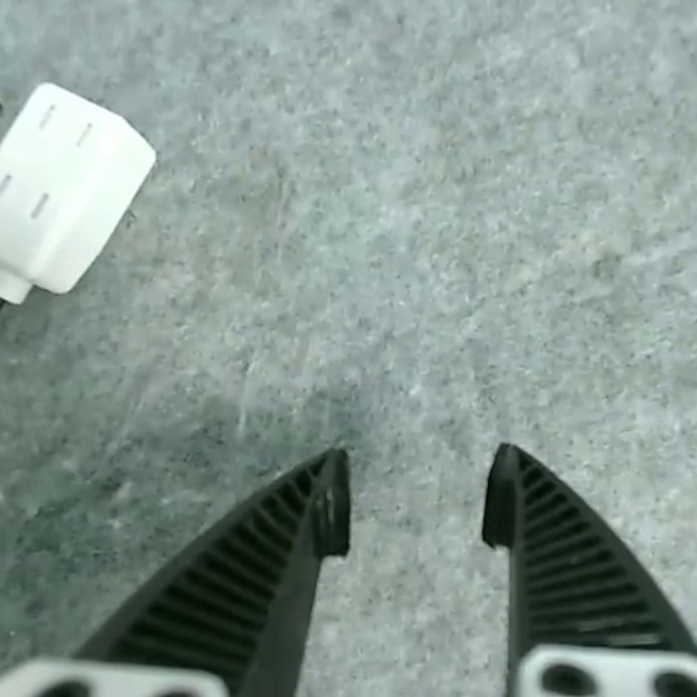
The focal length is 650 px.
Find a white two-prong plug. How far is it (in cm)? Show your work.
Pixel: (39, 206)
Opposite edges: (4, 298), (61, 88)
Apparent span = sqrt((61 - 4)^2 + (298 - 88)^2) = 218 px
Physical span: about 5.7 cm
Distance = focal length * physical span / apparent span = 650 * 5.7 / 218 = 17.0 cm
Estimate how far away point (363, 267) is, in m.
0.179
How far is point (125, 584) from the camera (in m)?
0.173
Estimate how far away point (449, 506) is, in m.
0.169
